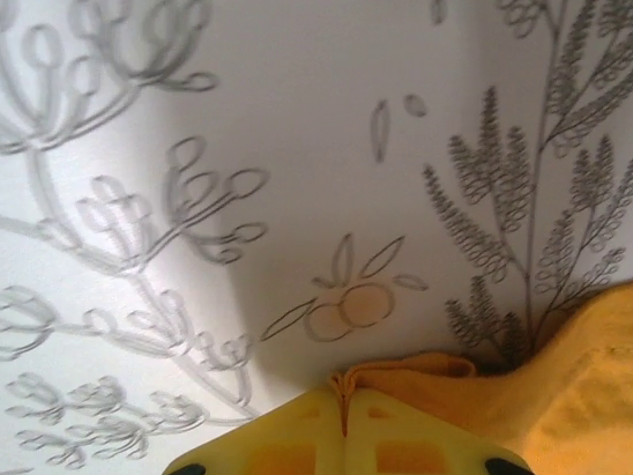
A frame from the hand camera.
checking depth order, the golden-yellow t-shirt @ 620,395 or the floral table cover @ 251,141 nearer the camera? The floral table cover.
Camera-to-point 84,130 range? 6.2 centimeters.
Guess how far point 512,282 is from the lens. 8.5 centimeters.
Compute the depth of point 255,310 in camera coordinates. 8.2 centimeters.
I'd like to know the distance between the golden-yellow t-shirt @ 620,395 and point 511,439. 2.6 centimeters.
Range to point 378,401? 8.3 centimeters.
